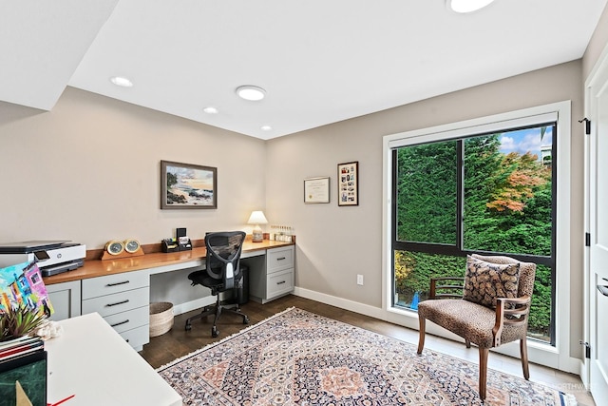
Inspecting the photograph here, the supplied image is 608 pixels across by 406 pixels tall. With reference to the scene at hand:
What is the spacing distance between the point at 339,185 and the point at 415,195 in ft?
2.96

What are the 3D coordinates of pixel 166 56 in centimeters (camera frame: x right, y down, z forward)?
(-98, -105, 200)

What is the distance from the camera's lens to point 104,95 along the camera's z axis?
270cm

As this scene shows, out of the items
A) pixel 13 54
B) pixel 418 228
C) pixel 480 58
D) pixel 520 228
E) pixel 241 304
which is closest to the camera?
pixel 13 54

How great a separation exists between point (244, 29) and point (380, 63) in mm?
1016

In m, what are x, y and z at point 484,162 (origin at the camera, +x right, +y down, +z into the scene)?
(1.66, -0.38, 2.59)

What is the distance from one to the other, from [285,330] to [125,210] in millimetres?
2030

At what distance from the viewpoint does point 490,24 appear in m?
1.67

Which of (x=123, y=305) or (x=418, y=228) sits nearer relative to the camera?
(x=123, y=305)

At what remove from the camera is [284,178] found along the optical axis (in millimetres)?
4109

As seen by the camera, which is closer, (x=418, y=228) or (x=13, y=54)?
(x=13, y=54)

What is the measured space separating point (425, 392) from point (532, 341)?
114 cm

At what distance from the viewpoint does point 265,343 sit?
8.36 feet

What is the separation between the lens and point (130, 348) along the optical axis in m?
1.12

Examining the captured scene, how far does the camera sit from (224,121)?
11.2 feet

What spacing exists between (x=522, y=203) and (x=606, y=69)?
1147mm

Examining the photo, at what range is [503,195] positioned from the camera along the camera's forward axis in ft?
8.15

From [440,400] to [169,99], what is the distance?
3.34 meters

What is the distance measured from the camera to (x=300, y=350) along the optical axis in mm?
2434

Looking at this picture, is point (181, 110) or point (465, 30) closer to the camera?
point (465, 30)

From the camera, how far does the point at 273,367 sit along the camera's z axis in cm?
218

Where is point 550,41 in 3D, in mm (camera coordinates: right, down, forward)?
(1624, -1064, 1845)

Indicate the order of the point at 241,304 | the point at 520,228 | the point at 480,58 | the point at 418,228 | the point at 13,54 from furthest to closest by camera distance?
1. the point at 241,304
2. the point at 418,228
3. the point at 520,228
4. the point at 480,58
5. the point at 13,54
